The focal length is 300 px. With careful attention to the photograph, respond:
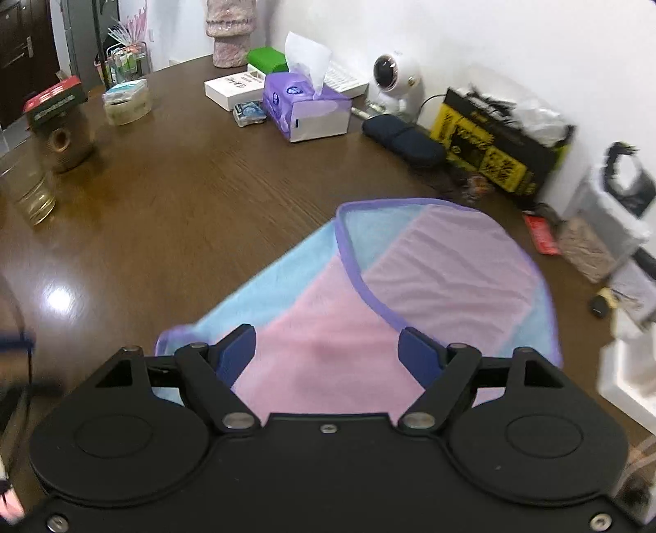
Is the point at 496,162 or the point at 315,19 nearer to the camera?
the point at 496,162

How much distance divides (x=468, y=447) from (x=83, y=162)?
0.60 metres

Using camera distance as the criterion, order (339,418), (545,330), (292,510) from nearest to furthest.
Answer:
(292,510) < (339,418) < (545,330)

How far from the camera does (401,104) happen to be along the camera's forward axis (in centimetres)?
48.1

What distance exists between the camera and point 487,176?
0.41 meters

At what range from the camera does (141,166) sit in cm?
38.9

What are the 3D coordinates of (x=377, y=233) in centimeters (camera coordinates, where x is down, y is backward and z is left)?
(-2.6, -33.2, -5.1)

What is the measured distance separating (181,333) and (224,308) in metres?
0.04

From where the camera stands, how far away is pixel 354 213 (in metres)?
0.35

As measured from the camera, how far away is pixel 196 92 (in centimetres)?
55.9

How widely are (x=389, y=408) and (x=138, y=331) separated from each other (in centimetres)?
22.7

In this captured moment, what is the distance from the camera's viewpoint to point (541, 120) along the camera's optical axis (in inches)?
11.78

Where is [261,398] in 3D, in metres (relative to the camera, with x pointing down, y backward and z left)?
(0.108, -0.218, 0.052)

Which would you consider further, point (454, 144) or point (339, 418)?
point (454, 144)

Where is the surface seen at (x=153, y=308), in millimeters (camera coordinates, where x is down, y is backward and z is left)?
(48, -257, 165)

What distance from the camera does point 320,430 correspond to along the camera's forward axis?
0.06m

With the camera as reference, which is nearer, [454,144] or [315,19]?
[454,144]

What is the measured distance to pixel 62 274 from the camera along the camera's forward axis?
264mm

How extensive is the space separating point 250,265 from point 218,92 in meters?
0.39

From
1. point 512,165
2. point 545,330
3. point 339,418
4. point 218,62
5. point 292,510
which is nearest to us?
point 292,510

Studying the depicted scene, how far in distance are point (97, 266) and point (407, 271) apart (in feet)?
1.10

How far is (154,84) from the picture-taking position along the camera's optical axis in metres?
0.61

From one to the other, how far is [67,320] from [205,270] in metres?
0.17
